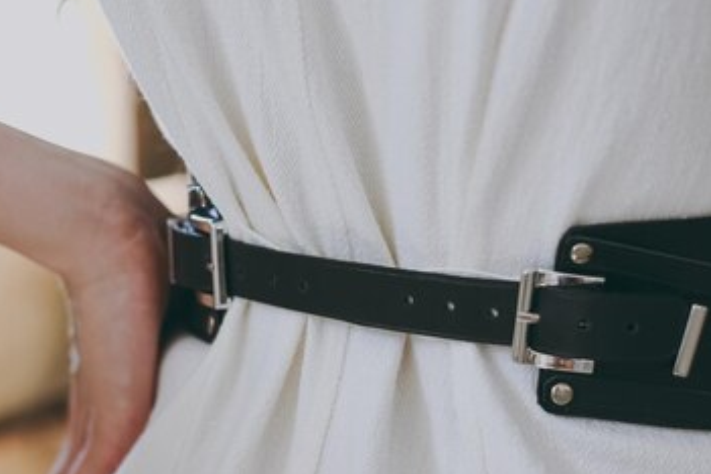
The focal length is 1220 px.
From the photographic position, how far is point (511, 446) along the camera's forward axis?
20.2 inches

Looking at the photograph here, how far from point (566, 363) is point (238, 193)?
0.18 metres

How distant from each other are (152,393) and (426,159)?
255 millimetres

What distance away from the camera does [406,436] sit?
0.54 m

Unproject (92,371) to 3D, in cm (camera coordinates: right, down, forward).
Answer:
(-15, 8, 69)

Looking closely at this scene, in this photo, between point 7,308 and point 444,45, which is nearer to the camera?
point 444,45

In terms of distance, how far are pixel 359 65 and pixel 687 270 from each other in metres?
0.17

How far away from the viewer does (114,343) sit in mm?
679

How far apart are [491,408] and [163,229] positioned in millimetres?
268

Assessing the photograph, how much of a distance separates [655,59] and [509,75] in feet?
0.19

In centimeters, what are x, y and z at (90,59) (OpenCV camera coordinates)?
(-48, -32, 223)

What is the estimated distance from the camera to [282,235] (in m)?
0.58

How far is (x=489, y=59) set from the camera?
498mm

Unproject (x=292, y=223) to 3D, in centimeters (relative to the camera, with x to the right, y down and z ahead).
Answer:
(-3, -1, 57)

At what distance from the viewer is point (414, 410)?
548mm

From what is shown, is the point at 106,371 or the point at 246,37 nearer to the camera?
the point at 246,37

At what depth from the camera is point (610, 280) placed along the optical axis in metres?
0.52

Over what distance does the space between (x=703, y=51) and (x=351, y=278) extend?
7.0 inches

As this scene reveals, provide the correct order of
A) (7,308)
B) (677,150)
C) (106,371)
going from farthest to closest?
(7,308)
(106,371)
(677,150)

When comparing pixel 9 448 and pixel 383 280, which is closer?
pixel 383 280

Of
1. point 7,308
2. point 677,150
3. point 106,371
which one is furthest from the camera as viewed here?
point 7,308

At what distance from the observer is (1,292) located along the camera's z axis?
2.51m

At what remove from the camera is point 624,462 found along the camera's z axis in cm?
52
